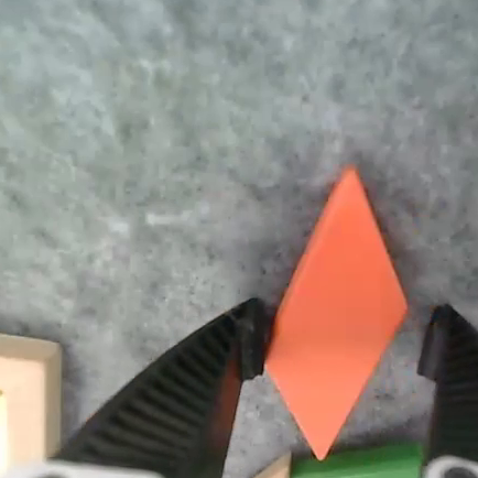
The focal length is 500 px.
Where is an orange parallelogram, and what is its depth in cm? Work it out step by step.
Pixel: (332, 271)
Opposite edges: (286, 289), (393, 339)
Span in the image = √((393 − 286)² + (339 − 289)²) = 118 px
Physical span ≈ 2.6 cm
Distance from the camera = focal length × physical span ÷ span in the image = 500 × 2.6 ÷ 118 = 11.0 cm
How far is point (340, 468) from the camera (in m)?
0.130
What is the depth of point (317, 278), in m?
0.106
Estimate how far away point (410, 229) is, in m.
0.108
